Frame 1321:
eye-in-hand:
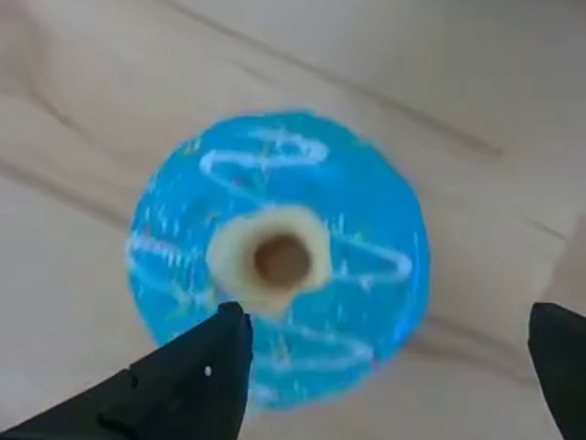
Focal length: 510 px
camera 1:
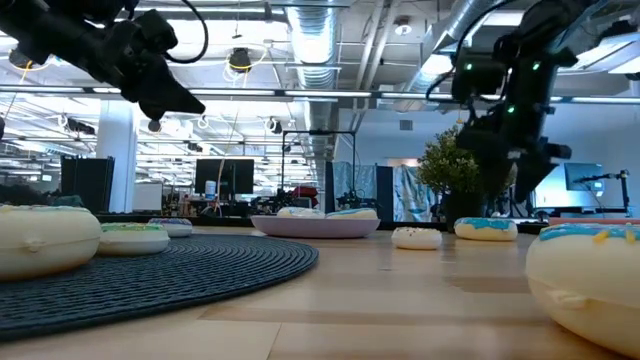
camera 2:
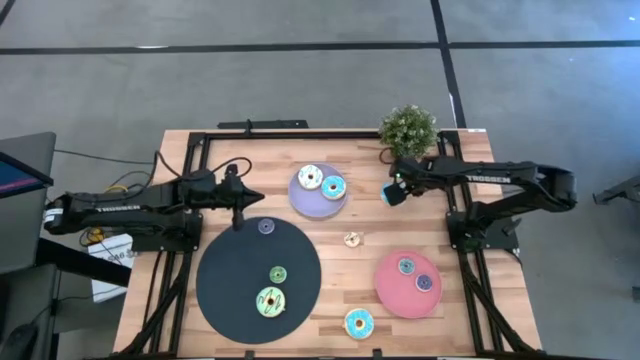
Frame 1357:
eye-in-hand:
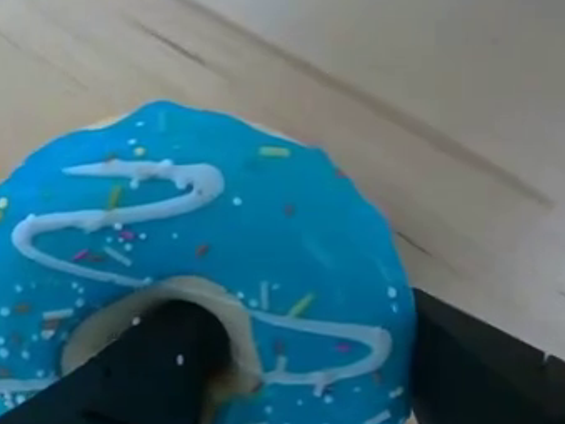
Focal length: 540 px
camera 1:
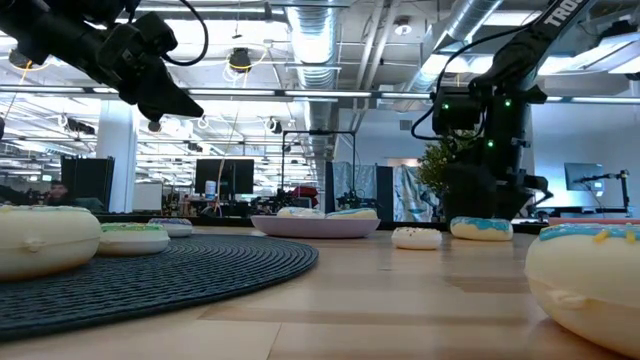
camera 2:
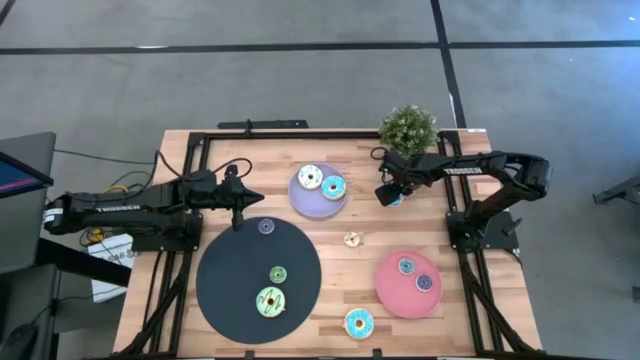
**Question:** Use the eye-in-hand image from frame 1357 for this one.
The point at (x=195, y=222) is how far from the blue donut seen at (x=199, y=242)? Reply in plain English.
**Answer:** The distance is about 0.3 centimeters.

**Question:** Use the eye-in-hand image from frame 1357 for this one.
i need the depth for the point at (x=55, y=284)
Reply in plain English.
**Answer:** It's roughly 8.0 centimeters from the lens.

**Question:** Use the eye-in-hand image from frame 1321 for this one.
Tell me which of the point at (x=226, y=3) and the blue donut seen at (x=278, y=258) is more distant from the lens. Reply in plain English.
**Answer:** The point at (x=226, y=3), it's more distant.

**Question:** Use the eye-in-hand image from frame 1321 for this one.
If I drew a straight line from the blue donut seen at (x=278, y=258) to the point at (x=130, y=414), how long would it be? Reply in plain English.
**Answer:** Close to 8.0 centimeters.

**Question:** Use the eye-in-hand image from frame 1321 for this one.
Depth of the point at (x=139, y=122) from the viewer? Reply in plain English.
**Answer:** 16.7 centimeters or so.

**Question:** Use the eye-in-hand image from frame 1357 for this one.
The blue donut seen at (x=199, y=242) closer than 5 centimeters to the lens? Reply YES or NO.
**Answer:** NO

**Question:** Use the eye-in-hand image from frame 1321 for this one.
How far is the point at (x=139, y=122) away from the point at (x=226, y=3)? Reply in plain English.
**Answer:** About 4.6 centimeters, straight-line.

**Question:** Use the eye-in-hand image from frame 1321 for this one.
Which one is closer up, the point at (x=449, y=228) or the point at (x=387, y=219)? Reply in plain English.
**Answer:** The point at (x=387, y=219) is closer.

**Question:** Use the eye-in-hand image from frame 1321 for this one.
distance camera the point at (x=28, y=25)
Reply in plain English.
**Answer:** Approximately 17.0 centimeters.

